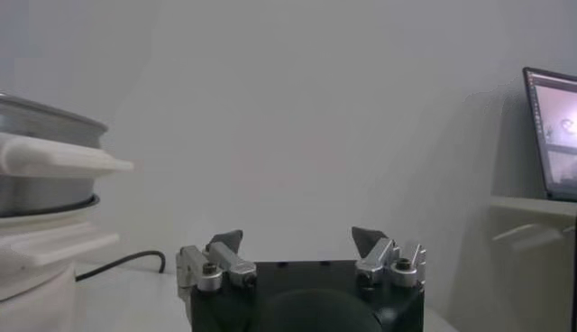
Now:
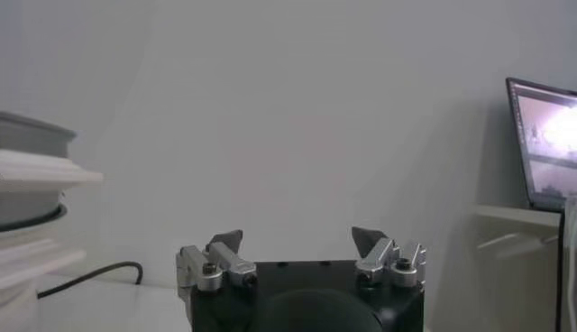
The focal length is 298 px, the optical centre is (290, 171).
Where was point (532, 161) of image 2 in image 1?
[550, 152]
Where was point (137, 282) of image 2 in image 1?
[160, 271]
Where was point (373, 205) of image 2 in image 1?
[387, 197]
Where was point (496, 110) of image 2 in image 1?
[512, 101]
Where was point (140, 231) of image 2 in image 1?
[161, 222]
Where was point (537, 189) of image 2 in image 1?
[556, 180]
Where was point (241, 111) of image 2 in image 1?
[256, 106]
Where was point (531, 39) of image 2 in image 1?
[550, 27]
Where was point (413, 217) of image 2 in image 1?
[427, 209]
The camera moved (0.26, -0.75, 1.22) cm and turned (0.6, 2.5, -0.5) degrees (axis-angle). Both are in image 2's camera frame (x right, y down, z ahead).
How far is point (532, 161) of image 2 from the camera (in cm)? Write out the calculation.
Match in image 1: (550, 152)
Lens distortion: small
Corrected for the turn = (550, 152) rotated by (-0.6, -2.5, 0.5) degrees = (528, 158)
Parallax in x = 528 − 532 = -4 px, too small to triangulate
Estimated depth ≈ 52.1 cm
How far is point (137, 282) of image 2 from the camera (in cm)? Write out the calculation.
Match in image 1: (160, 271)
Lens distortion: small
Corrected for the turn = (160, 271) rotated by (-0.6, -2.5, 0.5) degrees = (143, 275)
Parallax in y = 275 − 282 = -7 px, too small to triangulate
Estimated depth ≈ 49.2 cm
